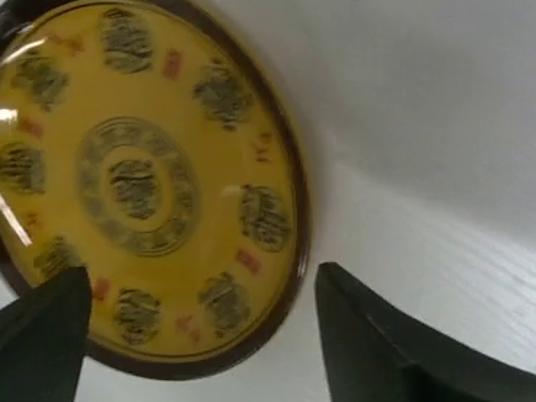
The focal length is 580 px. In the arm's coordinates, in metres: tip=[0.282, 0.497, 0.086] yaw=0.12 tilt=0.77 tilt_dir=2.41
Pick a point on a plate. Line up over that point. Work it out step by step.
Plate: at (127, 146)
Going straight down, the gripper lands at: (280, 223)
Gap right in the picture ≈ -0.063 m
Gap up in the picture ≈ 0.017 m
Picture right, in the arm's axes = (cos(yaw), sin(yaw)) = (cos(0.12), sin(0.12)) = (0.993, 0.120)
Picture up, in the arm's axes = (-sin(yaw), cos(yaw)) = (-0.120, 0.993)
Move = gap right × picture right + gap up × picture up = -0.063 × (0.993, 0.120) + 0.017 × (-0.120, 0.993) = (-0.065, 0.009) m
New position = tip + move = (0.282, 0.497) + (-0.065, 0.009) = (0.217, 0.506) m
Distance to move = √((-0.065)² + 0.009²) = 0.066 m
Lined up before moving (within 0.02 m)? 0.066 ≥ 0.02, so no
